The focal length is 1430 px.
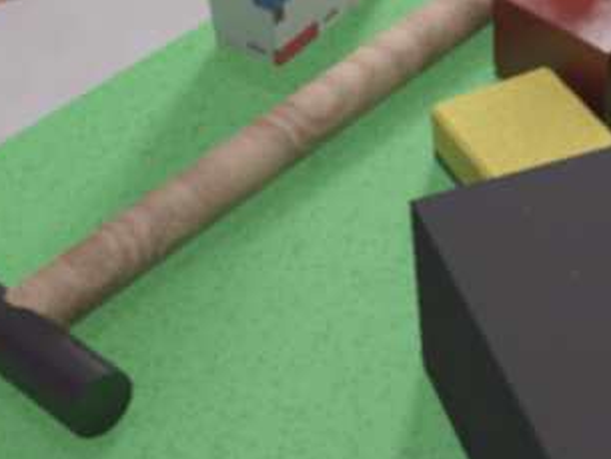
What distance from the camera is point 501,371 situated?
15.77 inches

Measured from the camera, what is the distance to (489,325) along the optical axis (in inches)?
16.28

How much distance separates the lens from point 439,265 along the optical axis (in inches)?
17.35

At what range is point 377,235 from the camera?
567mm
